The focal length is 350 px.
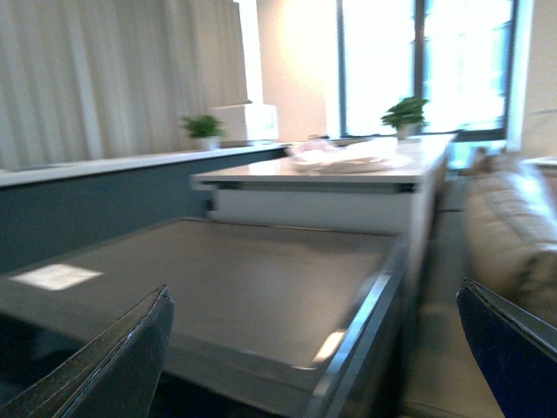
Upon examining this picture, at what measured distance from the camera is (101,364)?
0.07 m

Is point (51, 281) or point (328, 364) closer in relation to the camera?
point (328, 364)

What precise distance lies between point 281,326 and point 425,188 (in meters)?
0.52

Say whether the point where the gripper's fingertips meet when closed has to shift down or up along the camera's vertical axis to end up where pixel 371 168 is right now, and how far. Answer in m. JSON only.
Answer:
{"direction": "up", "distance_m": 0.126}

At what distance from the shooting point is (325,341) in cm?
35.6

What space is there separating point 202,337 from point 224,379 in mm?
80

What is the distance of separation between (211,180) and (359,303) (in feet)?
2.06

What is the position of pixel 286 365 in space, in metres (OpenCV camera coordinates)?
(0.007, 0.140, 0.319)

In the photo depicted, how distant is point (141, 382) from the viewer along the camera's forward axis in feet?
0.27

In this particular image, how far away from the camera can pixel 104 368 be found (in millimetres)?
68

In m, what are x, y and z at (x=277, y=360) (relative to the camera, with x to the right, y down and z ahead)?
(-0.002, 0.140, 0.328)

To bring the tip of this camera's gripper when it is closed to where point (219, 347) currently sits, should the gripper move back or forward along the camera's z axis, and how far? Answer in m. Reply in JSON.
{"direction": "forward", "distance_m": 0.254}

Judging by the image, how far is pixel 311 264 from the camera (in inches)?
22.97

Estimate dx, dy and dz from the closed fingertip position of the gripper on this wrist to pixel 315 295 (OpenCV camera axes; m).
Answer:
(0.041, 0.088, 0.364)

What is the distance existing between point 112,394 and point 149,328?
16 mm

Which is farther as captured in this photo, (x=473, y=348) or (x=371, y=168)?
(x=371, y=168)

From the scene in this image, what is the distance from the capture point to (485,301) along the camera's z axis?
0.287 feet

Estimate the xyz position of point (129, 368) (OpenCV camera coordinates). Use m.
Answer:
(-0.033, 0.035, 0.076)

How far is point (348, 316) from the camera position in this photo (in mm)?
405

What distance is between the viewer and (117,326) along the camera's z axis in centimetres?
8.0

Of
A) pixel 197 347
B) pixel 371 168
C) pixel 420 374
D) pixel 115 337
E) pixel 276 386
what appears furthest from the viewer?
pixel 371 168

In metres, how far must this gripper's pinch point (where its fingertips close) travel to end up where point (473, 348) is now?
0.05

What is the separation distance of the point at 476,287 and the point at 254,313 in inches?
14.12

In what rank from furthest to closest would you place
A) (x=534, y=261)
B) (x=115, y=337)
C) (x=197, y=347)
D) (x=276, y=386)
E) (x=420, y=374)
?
(x=420, y=374) → (x=534, y=261) → (x=197, y=347) → (x=276, y=386) → (x=115, y=337)

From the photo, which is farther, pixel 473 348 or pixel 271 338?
pixel 271 338

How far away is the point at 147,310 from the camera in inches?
3.34
